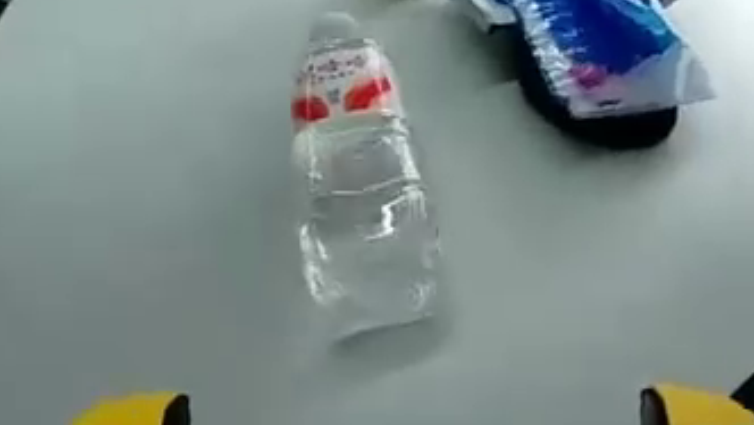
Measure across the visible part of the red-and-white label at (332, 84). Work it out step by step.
Physical span ≈ 4.2 cm
Edge pixels: (296, 88), (391, 78)
Span in the image = sqrt((391 - 296)^2 + (88 - 78)^2) = 96 px
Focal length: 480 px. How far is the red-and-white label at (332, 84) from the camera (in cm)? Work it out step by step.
Distance from the camera = focal length * physical span / span in the image = 480 * 4.2 / 96 = 21.0 cm
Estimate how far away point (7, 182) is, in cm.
24.5
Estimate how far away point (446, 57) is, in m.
0.307
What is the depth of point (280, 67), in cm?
30.7
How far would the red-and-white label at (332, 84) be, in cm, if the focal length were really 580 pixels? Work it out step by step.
Distance from the camera = focal length * physical span / span in the image = 580 * 4.2 / 96 = 25.4 cm
